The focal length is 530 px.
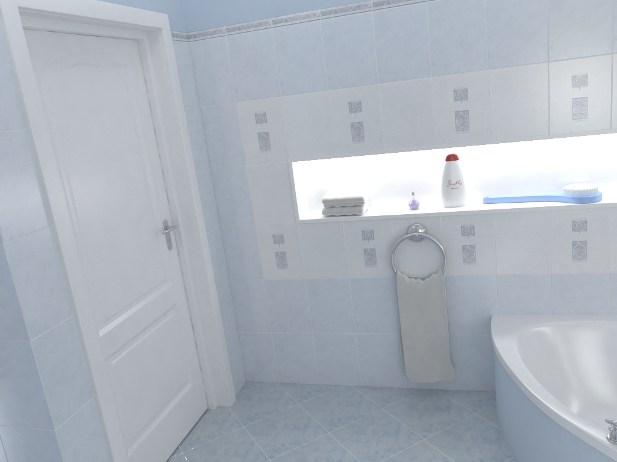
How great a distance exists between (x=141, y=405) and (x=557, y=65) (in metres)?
2.42

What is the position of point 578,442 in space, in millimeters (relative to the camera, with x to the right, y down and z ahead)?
(937, 736, 1857)

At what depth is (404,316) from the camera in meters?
2.82

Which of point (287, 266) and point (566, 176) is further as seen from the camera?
point (287, 266)

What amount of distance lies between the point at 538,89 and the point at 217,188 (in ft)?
5.60

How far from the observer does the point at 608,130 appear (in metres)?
2.38

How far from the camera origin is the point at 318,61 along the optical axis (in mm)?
2650

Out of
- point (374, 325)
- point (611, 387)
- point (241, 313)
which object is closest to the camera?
point (611, 387)

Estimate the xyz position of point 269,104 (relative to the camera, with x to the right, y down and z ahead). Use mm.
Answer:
(-202, -657, 2779)

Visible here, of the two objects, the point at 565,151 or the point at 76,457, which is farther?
the point at 565,151

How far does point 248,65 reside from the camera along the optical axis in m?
2.75

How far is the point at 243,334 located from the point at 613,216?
2.07 m

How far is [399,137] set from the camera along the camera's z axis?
2641 mm

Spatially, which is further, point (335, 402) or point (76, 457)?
point (335, 402)

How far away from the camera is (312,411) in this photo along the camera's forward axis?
9.50 feet

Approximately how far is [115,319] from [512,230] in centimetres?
190

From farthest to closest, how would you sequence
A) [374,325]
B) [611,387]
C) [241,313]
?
1. [241,313]
2. [374,325]
3. [611,387]

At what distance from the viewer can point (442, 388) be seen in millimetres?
2947

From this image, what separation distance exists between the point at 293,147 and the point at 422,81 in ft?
2.40

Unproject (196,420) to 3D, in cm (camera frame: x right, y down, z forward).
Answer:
(-61, 103, 292)

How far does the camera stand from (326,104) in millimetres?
2697

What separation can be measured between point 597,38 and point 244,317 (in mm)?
2280

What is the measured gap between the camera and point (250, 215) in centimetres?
298
